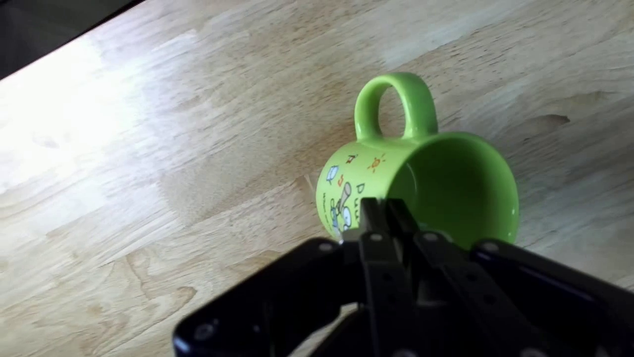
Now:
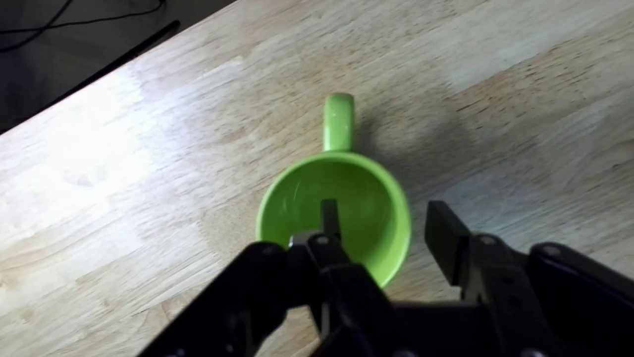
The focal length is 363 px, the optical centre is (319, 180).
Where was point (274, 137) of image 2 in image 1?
[226, 106]
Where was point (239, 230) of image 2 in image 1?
[195, 191]
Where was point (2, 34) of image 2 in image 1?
out of view
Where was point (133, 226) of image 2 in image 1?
[98, 185]
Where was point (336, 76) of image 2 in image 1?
[281, 51]
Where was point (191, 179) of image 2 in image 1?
[150, 143]
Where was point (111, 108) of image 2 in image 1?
[74, 75]
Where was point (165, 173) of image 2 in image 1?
[126, 137]
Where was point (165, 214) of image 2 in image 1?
[127, 175]
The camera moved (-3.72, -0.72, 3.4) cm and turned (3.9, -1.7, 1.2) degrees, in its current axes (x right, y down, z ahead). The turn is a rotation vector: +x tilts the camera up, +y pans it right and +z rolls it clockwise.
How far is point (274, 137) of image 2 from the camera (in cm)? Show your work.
Match in image 1: (226, 106)
Lens distortion: small
Without the rotation = (226, 106) rotated by (-3.9, 1.7, -1.2) degrees = (237, 134)
Parallax in x = 237 - 274 = -37 px
Pixels from centre = 237 - 319 = -82 px
Depth = (focal length * move right - pixels from centre * move ahead) / parallax = (363 * (-3.72) - (-82) * 3.4) / (-37) = (-1350.36 - (-278.8)) / (-37) = -1071.56 / (-37) = 29.0 cm
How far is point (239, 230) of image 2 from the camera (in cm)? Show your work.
Match in image 1: (195, 191)
Lens distortion: small
Without the rotation = (195, 191) rotated by (-3.9, 1.7, -1.2) degrees = (207, 218)
Parallax in x = 207 - 239 = -32 px
Pixels from centre = 207 - 319 = -112 px
Depth = (focal length * move right - pixels from centre * move ahead) / parallax = (363 * (-3.72) - (-112) * 3.4) / (-32) = (-1350.36 - (-380.8)) / (-32) = -969.56 / (-32) = 30.3 cm
